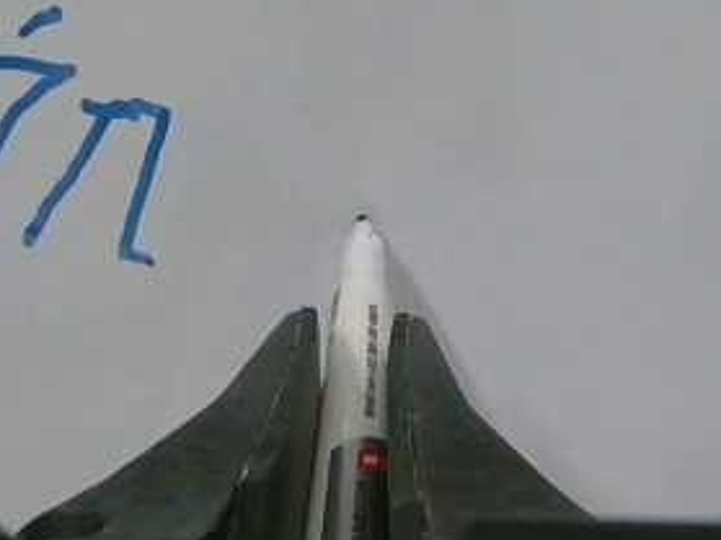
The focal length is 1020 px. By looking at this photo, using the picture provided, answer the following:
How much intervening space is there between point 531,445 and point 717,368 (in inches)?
1.70

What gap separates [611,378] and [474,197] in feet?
0.17

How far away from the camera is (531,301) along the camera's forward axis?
211mm

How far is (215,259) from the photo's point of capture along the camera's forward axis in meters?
0.21

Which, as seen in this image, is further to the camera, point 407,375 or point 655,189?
point 655,189

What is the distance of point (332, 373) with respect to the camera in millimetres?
144

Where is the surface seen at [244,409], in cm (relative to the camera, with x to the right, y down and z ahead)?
(-1.2, 1.5, 10.9)

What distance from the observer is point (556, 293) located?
0.21m

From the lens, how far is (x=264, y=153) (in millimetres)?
203

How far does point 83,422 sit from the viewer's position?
22.7 centimetres

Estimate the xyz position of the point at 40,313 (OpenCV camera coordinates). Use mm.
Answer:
(-68, 9, 219)

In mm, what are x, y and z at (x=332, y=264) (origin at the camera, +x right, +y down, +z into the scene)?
(-6, -1, 211)

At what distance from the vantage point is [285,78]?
197mm

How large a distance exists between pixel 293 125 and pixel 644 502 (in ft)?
0.37

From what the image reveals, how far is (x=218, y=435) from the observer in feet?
0.33

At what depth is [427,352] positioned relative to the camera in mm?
131

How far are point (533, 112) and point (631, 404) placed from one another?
68 millimetres

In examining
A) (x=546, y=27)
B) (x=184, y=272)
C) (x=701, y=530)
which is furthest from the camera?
(x=184, y=272)

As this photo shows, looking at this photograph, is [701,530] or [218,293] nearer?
[701,530]

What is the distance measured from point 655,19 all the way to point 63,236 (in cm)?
12.6

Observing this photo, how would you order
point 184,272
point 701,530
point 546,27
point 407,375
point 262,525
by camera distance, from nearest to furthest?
point 701,530, point 262,525, point 407,375, point 546,27, point 184,272

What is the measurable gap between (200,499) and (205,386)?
13.9 centimetres
